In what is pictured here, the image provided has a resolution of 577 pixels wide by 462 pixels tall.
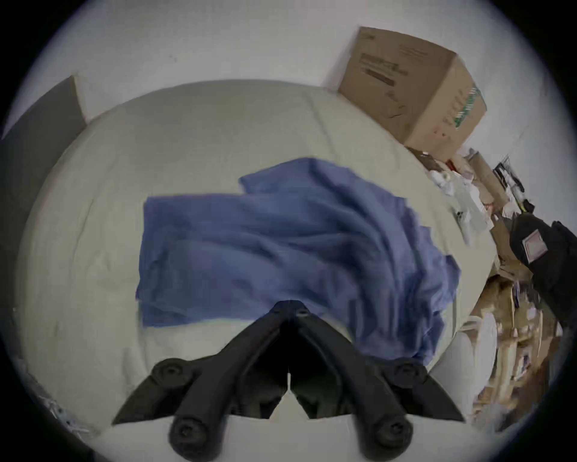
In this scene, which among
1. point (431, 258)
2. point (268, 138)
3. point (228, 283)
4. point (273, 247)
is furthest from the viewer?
point (268, 138)

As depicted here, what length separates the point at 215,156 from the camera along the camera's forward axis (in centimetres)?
25.9

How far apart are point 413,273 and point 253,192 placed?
277 mm

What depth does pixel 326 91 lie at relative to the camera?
0.689 metres

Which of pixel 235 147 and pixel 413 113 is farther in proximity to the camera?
pixel 413 113

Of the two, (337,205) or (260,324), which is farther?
(337,205)

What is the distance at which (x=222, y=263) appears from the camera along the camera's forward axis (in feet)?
0.577

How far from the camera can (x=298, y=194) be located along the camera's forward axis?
247 mm

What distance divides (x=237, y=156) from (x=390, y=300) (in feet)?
1.060

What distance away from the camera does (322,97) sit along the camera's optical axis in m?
0.585

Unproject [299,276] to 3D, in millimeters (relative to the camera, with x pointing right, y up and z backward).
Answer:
(12, -50, -186)

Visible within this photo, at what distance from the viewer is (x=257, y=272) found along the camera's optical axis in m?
0.179

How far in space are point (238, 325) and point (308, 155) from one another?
0.987 feet

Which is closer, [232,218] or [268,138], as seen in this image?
[232,218]

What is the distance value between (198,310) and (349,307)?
0.165 m

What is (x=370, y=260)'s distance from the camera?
0.209 meters

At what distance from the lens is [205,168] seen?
0.241m

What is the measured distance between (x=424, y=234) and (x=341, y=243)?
209 mm

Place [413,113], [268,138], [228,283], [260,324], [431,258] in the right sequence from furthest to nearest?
[413,113], [268,138], [431,258], [228,283], [260,324]

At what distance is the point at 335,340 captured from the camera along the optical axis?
0.214ft

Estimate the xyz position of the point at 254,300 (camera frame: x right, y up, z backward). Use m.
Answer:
(-0.035, -0.070, -0.163)

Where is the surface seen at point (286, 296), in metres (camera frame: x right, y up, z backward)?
(-0.002, -0.068, -0.171)

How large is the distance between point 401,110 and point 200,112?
73.7 centimetres
